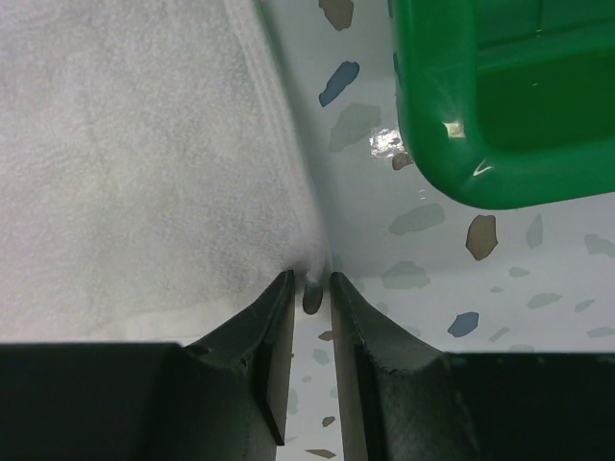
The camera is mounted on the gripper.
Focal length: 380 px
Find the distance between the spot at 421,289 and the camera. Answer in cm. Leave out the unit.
16.0
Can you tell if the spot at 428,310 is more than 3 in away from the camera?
Yes
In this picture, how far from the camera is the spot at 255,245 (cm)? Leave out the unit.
14.6
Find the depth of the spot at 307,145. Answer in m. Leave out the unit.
0.129
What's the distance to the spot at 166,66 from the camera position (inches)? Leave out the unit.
4.5
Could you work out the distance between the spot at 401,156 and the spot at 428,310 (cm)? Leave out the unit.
7.3
